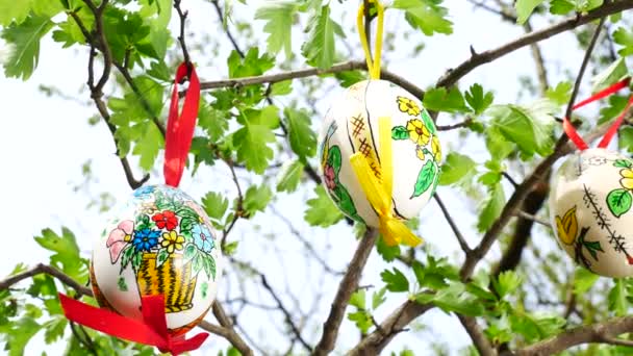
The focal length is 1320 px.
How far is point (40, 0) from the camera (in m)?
0.563
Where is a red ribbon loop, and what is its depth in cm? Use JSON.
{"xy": [180, 125], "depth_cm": 52.5}
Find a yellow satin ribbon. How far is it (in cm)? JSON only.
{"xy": [383, 189], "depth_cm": 48.4}
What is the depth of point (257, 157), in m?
0.619
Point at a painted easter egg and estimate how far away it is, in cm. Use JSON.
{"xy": [158, 257], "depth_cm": 49.2}
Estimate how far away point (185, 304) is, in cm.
49.8
